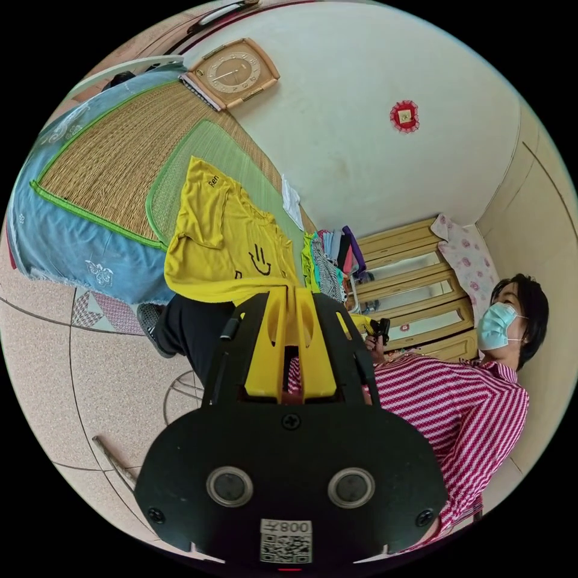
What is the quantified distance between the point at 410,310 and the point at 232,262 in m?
2.398

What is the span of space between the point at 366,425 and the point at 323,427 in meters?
0.015

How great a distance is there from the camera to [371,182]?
1529 mm

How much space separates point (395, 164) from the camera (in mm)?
1258

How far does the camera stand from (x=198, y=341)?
409 mm

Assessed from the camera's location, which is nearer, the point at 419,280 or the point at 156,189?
the point at 156,189

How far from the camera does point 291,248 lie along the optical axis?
1.125m

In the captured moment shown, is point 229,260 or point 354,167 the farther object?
point 354,167

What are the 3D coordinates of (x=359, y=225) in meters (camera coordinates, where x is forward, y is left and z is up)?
(2.310, -1.008, 1.031)

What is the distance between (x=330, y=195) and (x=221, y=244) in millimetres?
1667

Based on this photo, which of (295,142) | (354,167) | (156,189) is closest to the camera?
(156,189)

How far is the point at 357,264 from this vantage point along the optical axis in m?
2.114

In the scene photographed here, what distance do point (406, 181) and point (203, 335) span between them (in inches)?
94.06

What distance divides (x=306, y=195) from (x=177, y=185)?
159.1 cm

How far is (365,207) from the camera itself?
6.340ft

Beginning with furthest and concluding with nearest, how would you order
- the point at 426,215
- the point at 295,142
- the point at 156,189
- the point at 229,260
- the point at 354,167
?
the point at 426,215, the point at 354,167, the point at 295,142, the point at 229,260, the point at 156,189

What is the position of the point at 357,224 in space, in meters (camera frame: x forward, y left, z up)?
(2.279, -0.976, 1.034)

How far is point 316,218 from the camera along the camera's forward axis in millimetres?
2086

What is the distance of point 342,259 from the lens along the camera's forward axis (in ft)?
6.728

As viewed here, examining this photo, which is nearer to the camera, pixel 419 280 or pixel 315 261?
pixel 315 261

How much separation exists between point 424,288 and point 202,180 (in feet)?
8.962

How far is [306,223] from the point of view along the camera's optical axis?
5.999 feet

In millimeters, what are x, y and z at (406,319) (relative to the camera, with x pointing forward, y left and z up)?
(2027, -1598, -353)
